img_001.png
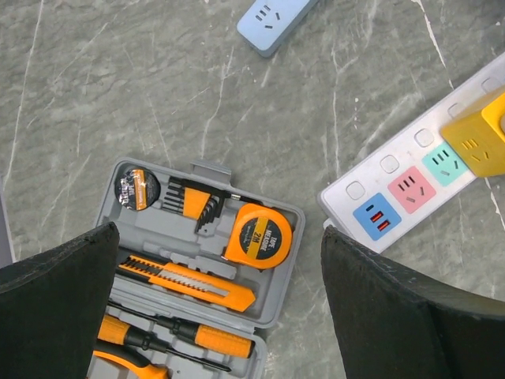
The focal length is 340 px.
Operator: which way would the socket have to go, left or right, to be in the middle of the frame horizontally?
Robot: left
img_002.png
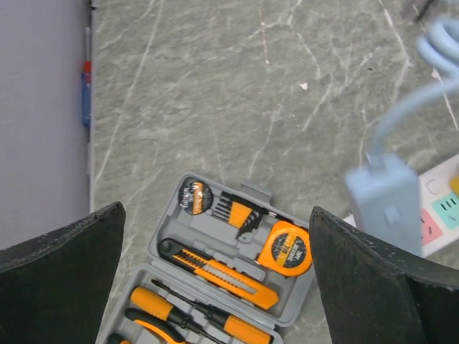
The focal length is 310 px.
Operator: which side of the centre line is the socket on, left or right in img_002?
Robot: right
